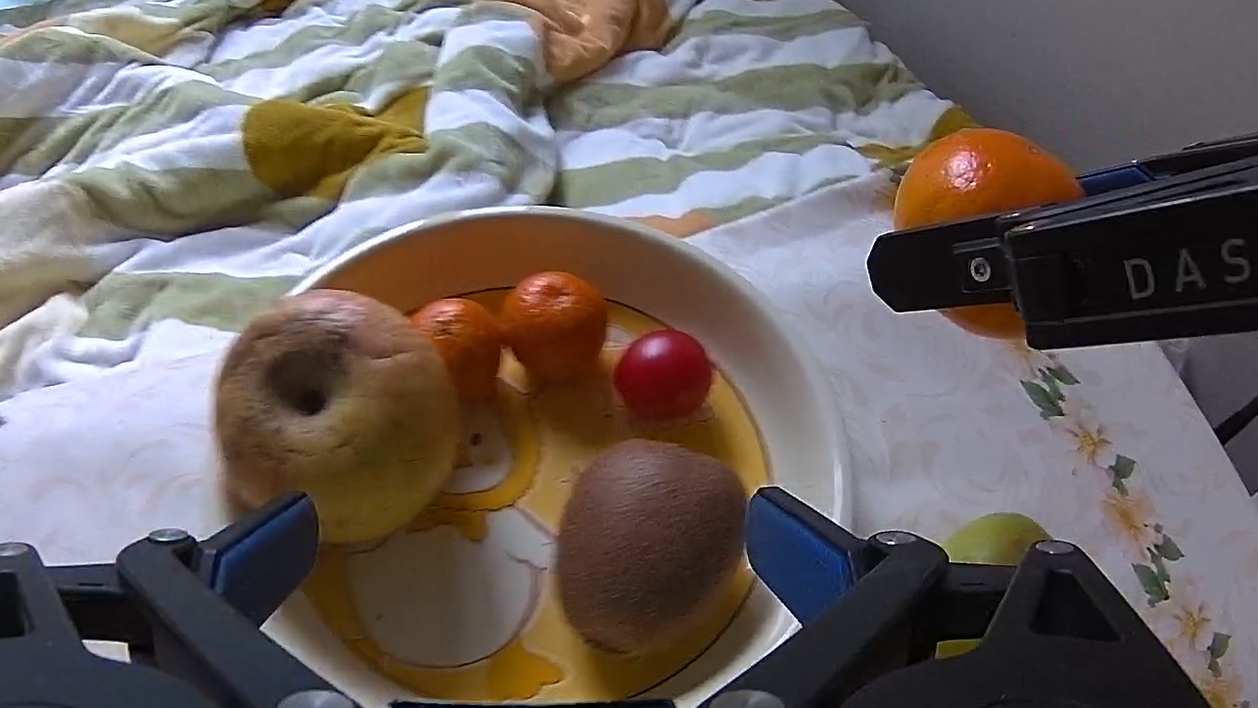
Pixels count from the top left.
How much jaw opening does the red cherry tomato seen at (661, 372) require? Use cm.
Approximately 3.3 centimetres.

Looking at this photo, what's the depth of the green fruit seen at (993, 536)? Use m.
Approximately 0.183 metres.

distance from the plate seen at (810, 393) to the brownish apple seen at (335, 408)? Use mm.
Approximately 148 millimetres.

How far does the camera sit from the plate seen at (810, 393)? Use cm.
Approximately 22.7 centimetres.

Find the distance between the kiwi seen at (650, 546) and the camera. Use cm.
Approximately 17.8 centimetres.

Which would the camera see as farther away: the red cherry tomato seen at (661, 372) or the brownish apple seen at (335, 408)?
The red cherry tomato.

